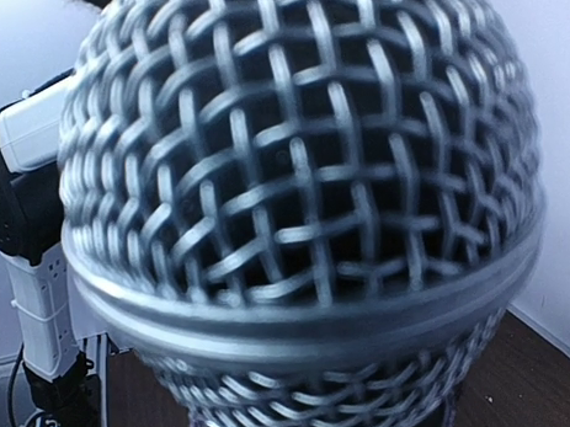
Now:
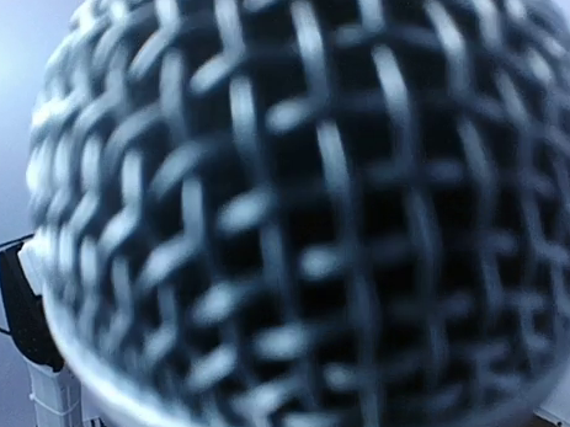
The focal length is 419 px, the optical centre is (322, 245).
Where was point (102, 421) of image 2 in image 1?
[110, 336]
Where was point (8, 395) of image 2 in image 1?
[9, 307]
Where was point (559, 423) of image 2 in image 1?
out of view
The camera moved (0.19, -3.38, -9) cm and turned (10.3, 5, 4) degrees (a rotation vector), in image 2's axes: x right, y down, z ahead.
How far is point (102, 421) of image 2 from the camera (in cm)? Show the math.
In image 1: (110, 336)
Lens distortion: too large to triangulate
Depth: about 72.9 cm
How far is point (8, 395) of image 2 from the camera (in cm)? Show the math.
In image 1: (9, 307)
Lens distortion: too large to triangulate
Depth: about 61.4 cm
